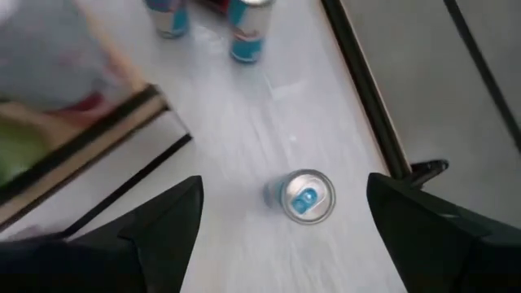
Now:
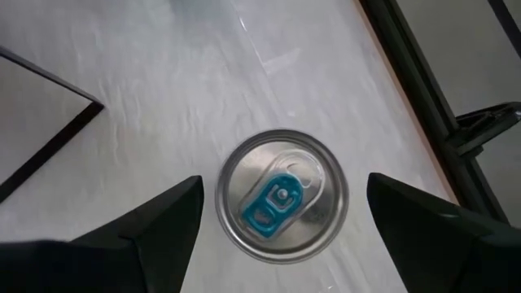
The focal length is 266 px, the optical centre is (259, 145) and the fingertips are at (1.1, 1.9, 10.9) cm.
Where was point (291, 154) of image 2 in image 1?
[312, 180]
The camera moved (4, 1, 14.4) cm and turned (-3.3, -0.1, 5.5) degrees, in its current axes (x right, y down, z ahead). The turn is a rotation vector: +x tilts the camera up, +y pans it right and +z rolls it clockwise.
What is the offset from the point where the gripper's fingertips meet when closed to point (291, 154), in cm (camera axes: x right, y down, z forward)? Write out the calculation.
Match in image 1: (312, 180)
Lens distortion: small
Without the rotation = (312, 180) rotated by (3.3, 0.1, -5.5) degrees = (315, 159)
Shift in x = 315 - 291 = 24 px
Pixels from centre = 315 - 259 = 56 px
Depth = (focal length · move right - pixels from centre · move ahead) / shift = (266 · 4 - 56 · 14.4) / 24 = (1064 - 806.4) / 24 = 257.6 / 24 = 10.7 cm
Right of the camera = (x - centre x) · depth / focal length = (291 - 259) · 10.7 / 266 = 1.3 cm
Down from the camera = (y - centre y) · depth / focal length = (154 - 145) · 10.7 / 266 = 0.4 cm
From the fingertips = (right, down, depth) - fingertips = (1.3, 0.4, 10.7) - (1.1, 1.9, 10.9) = (0.2, -1.5, -0.2) cm
Is that point where the fingertips would close? maybe
